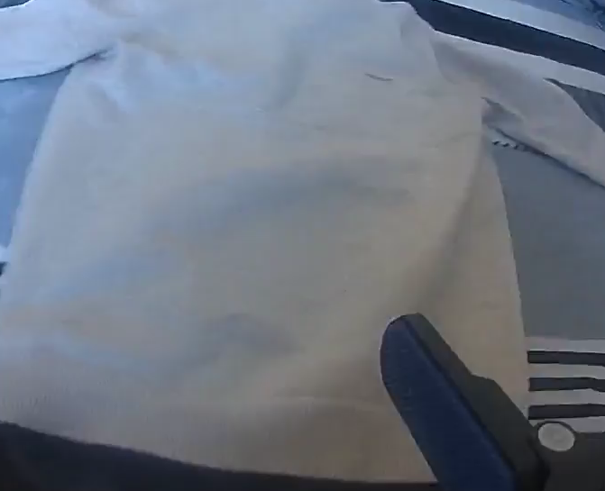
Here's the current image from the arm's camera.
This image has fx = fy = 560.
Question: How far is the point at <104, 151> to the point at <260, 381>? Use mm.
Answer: Around 242 mm.

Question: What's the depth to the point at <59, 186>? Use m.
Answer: Around 0.427 m.

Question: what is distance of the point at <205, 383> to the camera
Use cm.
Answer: Around 37.1 cm.

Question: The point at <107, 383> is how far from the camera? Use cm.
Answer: Around 34.9 cm.

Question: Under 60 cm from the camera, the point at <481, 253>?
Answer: Yes.

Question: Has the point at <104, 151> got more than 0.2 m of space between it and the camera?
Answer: Yes.

